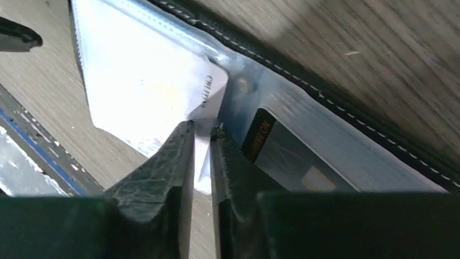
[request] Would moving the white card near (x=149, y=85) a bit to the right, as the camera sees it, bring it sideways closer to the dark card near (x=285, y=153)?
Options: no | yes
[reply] yes
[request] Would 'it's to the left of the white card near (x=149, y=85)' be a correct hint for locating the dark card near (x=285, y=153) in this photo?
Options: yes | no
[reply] no
